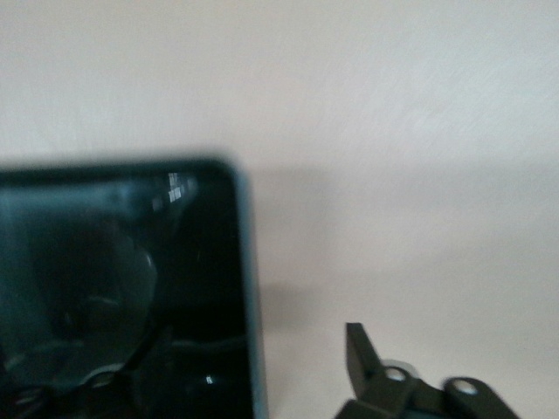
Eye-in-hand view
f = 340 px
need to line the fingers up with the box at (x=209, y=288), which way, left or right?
Left
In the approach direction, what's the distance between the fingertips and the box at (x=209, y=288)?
7.4 cm
